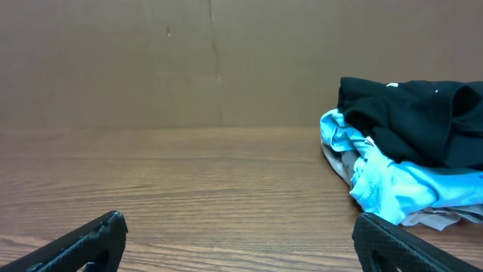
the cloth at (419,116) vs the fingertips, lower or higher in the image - higher
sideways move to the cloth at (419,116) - right: 0.23 m
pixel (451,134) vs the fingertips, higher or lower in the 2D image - higher
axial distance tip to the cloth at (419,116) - 0.22 m
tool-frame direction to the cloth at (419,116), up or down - down
